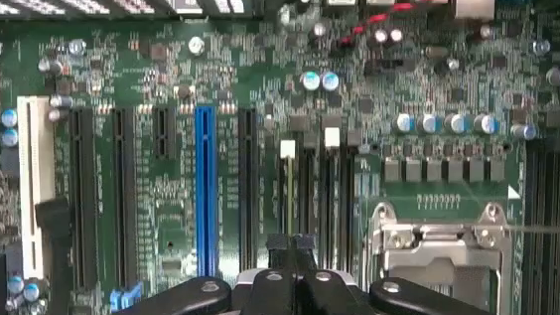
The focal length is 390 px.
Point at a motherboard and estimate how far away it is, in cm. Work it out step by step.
Position in the image: (191, 139)
Edges: (0, 184), (525, 156)
Span in pixels = √((525 − 0)² + (184 − 156)²) = 526 px
Actual span ≈ 26.6 cm
Distance from the camera = focal length × actual span / span in pixels = 390 × 26.6 / 526 = 19.7 cm
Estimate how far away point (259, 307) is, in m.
0.090
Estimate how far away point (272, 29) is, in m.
0.193
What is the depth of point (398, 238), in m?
0.194
